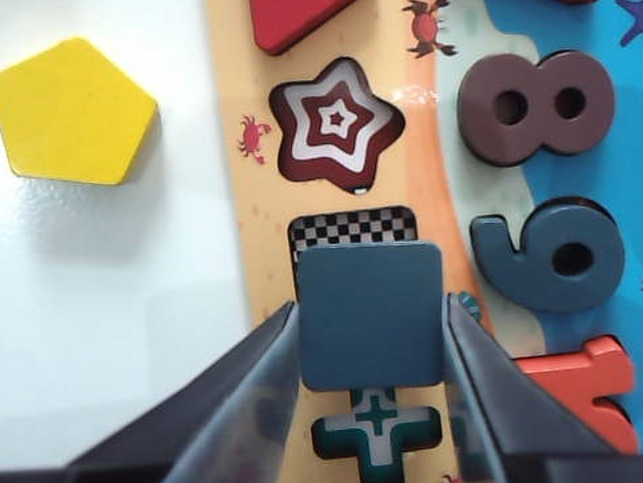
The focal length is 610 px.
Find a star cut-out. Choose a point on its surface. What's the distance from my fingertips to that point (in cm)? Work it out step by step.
Where the fingertips would meet: at (370, 316), depth ~ 13.7 cm
Star cut-out: at (320, 150), depth ~ 16.1 cm
Ahead = object depth - fingertip depth = 16.1 - 13.7 = 2.4 cm
Right of the fingertips ~ -1.5 cm
Down from the fingertips ~ -4.0 cm
Straight-line distance = sqrt(ahead**2 + right**2 + down**2) = sqrt(2.4**2 + (-1.5)**2 + (-4.0)**2) = 4.9 cm
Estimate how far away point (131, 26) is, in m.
0.152
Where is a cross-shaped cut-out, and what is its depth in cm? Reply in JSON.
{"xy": [374, 434], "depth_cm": 16.7}
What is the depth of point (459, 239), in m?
0.160
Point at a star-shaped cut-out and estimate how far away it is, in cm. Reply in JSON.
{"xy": [338, 118], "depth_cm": 16.0}
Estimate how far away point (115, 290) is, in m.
0.156
